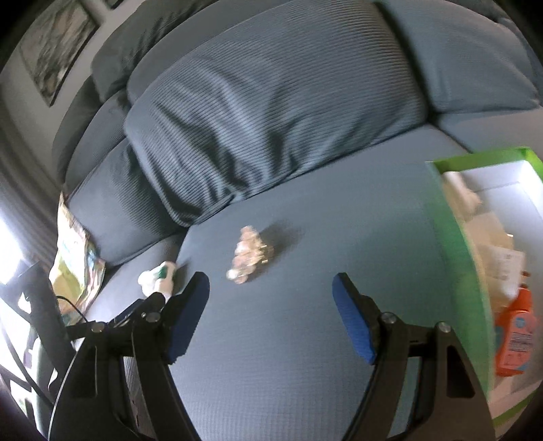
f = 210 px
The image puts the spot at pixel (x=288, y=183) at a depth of 408 mm.
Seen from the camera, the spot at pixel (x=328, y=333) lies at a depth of 193 mm.
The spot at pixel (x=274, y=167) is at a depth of 385 mm.
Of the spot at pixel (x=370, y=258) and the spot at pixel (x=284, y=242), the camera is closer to the spot at pixel (x=370, y=258).
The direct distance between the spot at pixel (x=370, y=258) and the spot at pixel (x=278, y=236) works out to 148 mm.
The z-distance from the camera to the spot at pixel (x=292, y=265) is 277 mm.
